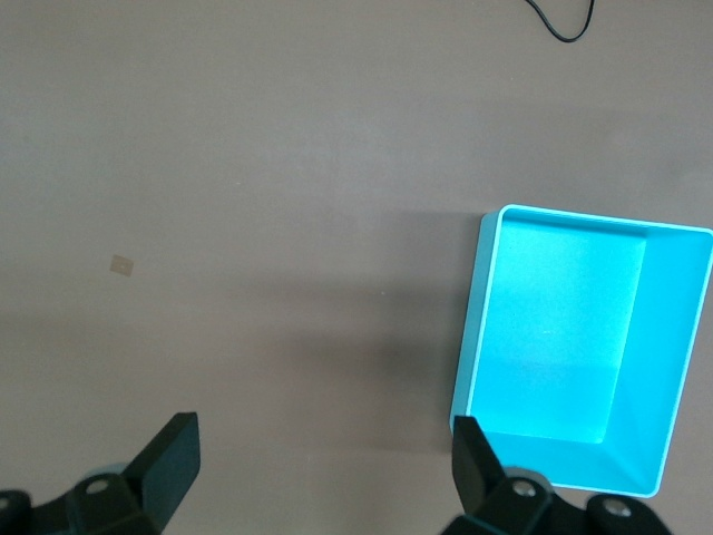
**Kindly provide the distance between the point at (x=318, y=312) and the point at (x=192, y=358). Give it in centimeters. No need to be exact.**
19 centimeters

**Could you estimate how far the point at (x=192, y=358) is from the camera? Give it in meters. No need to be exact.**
0.59 meters

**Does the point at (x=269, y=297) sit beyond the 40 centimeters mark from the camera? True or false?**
true

